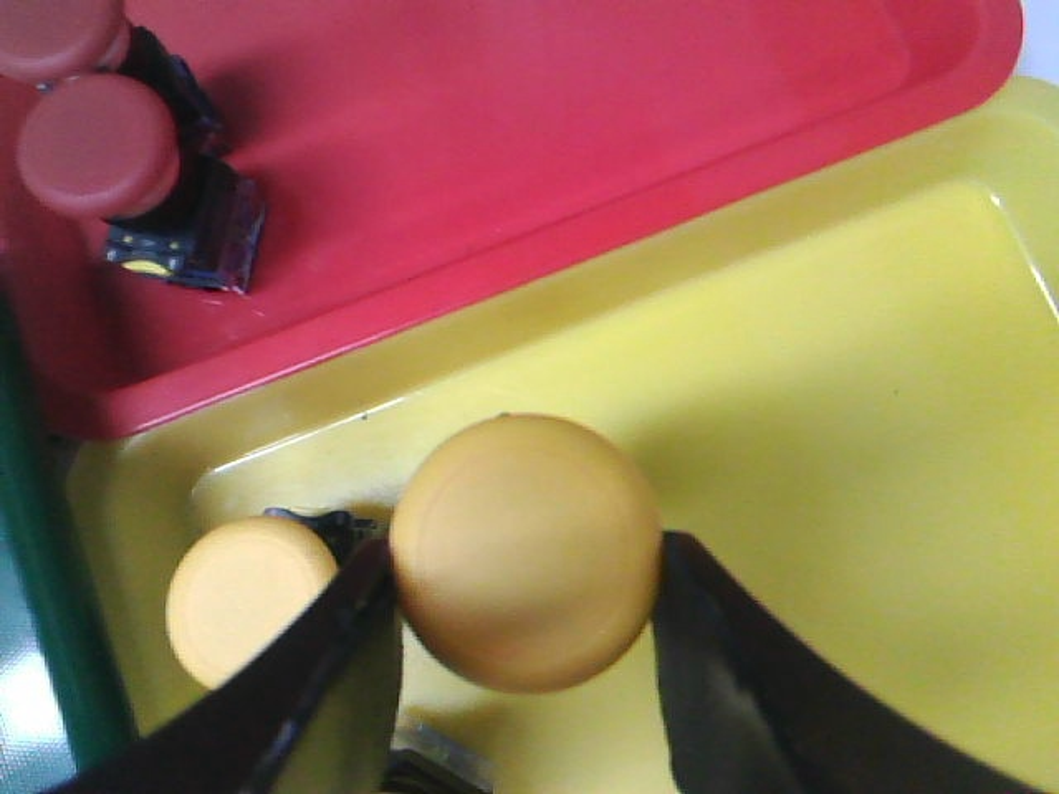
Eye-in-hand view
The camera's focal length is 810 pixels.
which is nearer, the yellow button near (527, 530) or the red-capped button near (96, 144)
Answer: yellow button
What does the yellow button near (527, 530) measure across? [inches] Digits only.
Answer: 1.4
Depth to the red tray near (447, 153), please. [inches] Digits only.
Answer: 10.9
